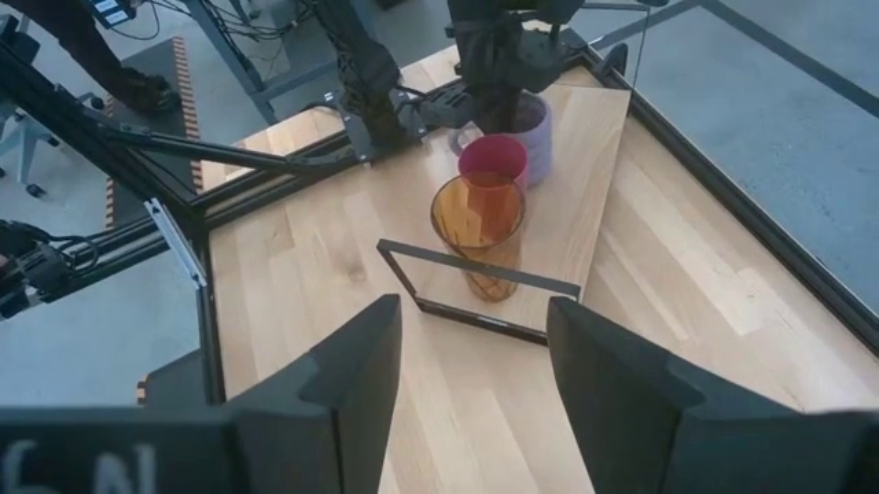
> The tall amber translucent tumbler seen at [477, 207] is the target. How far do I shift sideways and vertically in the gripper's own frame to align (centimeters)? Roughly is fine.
Right by 3cm / down by 8cm.
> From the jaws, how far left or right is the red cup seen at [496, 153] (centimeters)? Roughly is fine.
Right by 6cm.
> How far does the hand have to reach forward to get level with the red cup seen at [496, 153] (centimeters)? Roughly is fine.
42cm.
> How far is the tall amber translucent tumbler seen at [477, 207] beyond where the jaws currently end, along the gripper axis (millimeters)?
379mm.
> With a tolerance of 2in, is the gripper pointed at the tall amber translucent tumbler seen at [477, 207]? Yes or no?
No.
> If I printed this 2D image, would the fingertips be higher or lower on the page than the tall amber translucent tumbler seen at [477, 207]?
Lower.
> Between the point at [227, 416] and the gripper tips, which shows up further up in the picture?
The gripper tips.
